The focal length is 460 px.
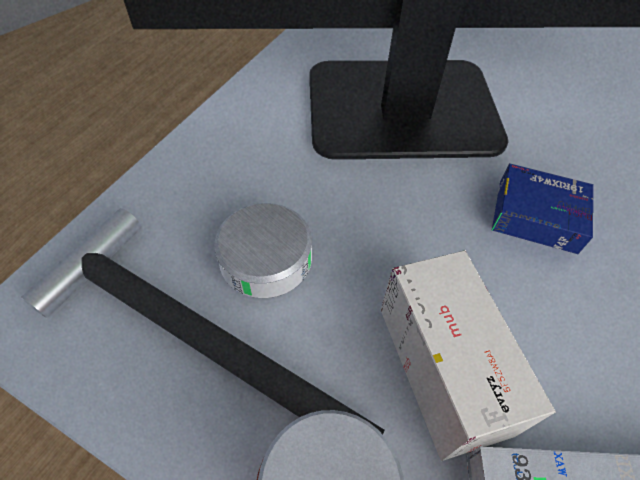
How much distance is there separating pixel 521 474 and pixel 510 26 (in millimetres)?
411

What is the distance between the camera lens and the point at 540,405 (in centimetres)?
28.6

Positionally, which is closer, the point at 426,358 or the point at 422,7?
the point at 426,358

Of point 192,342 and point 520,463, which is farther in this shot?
point 192,342

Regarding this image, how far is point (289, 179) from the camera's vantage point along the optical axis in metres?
0.49

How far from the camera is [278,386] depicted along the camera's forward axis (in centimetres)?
33.7

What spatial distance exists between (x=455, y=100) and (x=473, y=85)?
4.0 centimetres

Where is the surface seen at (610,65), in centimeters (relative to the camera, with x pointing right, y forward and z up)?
(38.6, 61.2, 23.2)

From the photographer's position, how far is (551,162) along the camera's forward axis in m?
0.51

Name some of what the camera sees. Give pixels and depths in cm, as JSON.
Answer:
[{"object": "hammer", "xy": [172, 317], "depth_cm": 36.6}]

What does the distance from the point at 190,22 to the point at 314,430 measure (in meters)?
0.41

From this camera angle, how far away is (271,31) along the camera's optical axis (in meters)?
2.32

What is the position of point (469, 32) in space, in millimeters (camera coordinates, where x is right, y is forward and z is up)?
(211, 651, 293)

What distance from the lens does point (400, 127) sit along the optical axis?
0.52 metres

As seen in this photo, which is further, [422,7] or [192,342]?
[422,7]

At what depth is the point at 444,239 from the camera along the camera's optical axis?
0.45 meters

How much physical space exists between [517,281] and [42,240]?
1.61 m

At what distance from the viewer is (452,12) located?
427mm
